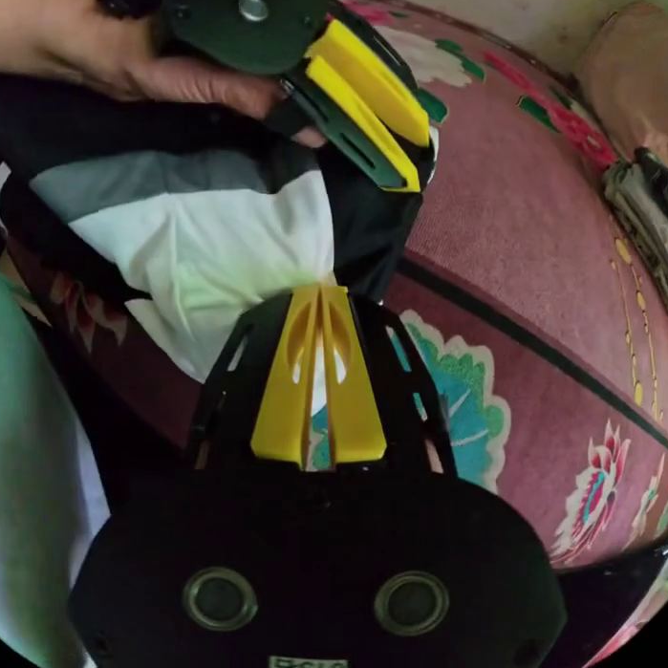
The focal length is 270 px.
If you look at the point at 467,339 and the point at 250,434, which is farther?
the point at 467,339

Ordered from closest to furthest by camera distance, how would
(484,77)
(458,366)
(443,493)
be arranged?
(443,493) < (458,366) < (484,77)

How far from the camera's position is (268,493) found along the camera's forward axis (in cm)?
5.0

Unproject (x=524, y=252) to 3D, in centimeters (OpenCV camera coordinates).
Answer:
(22.0, -8.3, 25.6)

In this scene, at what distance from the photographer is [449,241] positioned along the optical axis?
9.62 inches

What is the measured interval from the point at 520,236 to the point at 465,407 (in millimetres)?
209

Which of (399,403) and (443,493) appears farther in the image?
(399,403)

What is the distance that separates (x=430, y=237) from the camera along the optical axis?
24.2 cm

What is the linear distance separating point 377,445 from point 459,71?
741 mm

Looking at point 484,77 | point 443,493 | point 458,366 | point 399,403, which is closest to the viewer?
point 443,493

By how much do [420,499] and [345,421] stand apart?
28mm

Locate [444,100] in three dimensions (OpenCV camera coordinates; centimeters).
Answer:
(20.1, -38.3, 32.3)

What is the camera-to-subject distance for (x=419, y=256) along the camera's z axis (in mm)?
235

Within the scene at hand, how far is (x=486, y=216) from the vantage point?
0.856ft

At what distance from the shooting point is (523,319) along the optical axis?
0.772 ft

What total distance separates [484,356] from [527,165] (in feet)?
1.102

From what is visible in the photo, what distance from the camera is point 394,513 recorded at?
48mm

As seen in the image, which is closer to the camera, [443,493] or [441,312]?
[443,493]

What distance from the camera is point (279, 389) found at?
0.077m

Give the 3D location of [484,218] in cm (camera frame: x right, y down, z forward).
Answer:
(17.3, -12.3, 25.9)

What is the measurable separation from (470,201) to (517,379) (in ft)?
0.652

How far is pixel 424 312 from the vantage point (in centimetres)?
22.4

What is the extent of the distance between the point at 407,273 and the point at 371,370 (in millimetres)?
169
